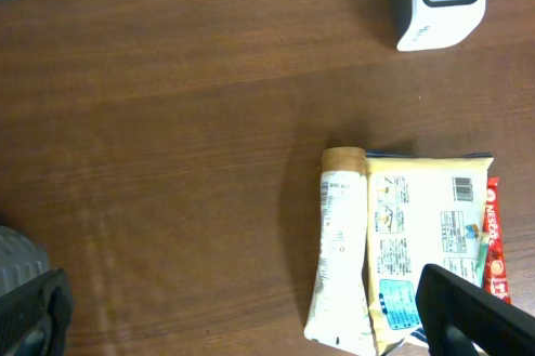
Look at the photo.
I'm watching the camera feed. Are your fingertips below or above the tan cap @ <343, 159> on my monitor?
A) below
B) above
A
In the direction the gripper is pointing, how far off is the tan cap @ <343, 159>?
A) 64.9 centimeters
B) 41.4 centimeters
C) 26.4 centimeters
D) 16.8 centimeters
C
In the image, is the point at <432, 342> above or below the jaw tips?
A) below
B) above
A
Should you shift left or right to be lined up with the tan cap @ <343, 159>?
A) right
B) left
A
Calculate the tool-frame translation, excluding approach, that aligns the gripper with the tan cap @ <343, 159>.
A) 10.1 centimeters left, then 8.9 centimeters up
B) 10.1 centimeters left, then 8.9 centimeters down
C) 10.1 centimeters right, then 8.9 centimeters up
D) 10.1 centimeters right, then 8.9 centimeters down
D
